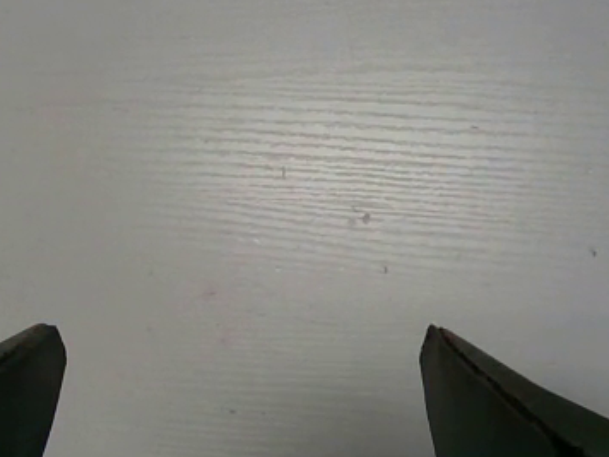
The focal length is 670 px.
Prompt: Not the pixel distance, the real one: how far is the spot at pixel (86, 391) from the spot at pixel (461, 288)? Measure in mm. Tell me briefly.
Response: About 174 millimetres apart.

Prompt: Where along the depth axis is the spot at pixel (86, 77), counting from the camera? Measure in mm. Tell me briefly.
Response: I'd say 312 millimetres.

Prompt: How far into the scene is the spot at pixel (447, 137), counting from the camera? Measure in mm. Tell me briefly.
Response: Its depth is about 282 millimetres.

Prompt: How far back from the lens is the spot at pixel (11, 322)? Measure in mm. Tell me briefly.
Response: Close to 310 millimetres.

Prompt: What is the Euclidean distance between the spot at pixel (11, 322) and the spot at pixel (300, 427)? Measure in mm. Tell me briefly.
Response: About 147 millimetres apart.

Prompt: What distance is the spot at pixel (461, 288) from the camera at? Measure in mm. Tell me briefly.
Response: I'd estimate 277 millimetres.

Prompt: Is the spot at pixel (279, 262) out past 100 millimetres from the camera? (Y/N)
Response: Y.

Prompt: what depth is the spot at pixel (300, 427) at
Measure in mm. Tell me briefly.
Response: About 284 millimetres from the camera.

